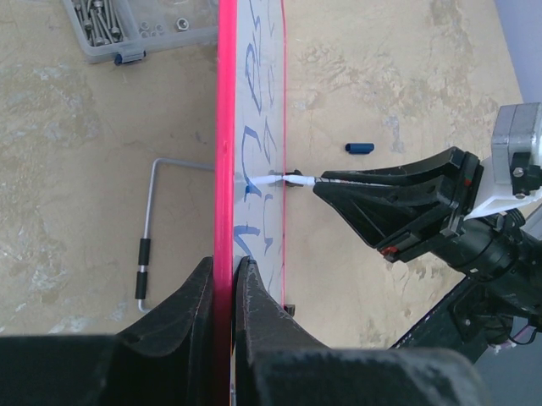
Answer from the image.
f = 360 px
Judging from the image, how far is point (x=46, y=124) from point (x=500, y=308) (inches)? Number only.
26.6
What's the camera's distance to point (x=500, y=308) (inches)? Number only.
23.4
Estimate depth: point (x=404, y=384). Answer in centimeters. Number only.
3.2
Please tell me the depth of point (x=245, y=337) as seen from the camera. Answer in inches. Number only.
2.8
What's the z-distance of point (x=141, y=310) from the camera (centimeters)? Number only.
34.9
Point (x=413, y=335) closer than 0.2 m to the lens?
no
